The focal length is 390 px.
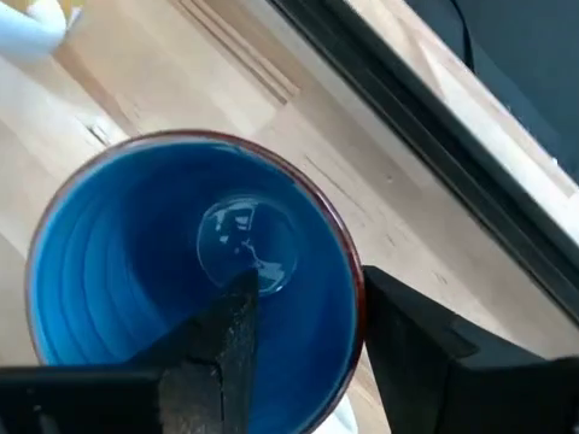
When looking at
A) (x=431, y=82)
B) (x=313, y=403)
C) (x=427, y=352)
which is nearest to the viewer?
(x=427, y=352)

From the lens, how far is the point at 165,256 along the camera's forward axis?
14.3cm

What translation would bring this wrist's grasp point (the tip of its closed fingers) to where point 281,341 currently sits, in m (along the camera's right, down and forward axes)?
(-0.009, 0.023, 0.019)

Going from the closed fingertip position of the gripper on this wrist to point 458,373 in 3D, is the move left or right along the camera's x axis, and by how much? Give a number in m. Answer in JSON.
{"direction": "right", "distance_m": 0.019}

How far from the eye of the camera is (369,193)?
0.628 feet

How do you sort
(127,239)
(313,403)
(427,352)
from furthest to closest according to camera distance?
(127,239) > (313,403) > (427,352)

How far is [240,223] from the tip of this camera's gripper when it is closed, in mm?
57

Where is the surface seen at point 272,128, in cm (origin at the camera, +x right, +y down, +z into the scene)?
(-0.9, -4.4, 19.1)

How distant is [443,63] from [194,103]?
0.389 ft

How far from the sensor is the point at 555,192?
0.177m

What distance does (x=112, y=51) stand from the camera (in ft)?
0.627

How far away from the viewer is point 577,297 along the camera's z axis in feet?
0.595

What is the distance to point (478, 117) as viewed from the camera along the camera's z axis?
17.7 centimetres

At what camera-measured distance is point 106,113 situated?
194 mm

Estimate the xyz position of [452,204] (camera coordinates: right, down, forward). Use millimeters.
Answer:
(79, -6, 190)

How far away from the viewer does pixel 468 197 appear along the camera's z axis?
18.3cm

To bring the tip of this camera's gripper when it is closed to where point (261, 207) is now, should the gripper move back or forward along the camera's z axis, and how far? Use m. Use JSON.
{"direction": "forward", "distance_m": 0.047}

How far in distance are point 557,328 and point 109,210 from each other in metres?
0.208

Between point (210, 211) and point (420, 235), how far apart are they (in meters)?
0.103

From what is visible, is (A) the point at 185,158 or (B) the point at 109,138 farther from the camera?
(B) the point at 109,138

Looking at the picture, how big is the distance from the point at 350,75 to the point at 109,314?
0.473ft

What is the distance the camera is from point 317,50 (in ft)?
0.614

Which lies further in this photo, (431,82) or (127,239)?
(431,82)

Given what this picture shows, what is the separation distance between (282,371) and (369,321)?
37 millimetres

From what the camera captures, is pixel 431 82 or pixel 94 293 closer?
pixel 94 293

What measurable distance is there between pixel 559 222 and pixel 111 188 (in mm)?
182

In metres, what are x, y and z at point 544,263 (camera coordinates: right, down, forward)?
(0.117, 0.021, 0.181)
